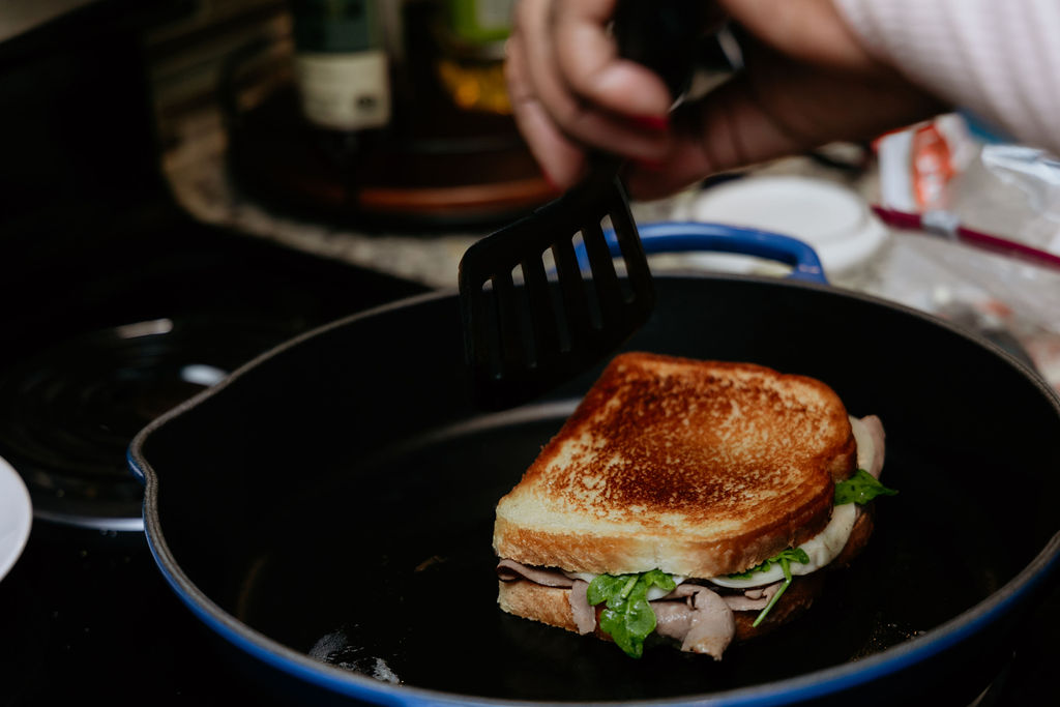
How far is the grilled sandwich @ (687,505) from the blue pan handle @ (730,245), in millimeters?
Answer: About 141 mm.
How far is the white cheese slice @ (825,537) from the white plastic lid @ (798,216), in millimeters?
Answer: About 292 mm.
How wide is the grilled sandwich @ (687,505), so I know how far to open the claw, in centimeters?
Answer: About 10.9 cm.
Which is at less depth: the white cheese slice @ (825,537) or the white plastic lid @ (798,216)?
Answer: The white cheese slice.
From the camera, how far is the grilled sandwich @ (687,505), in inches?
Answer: About 21.9 in.
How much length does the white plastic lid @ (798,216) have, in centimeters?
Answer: About 9.8 cm.
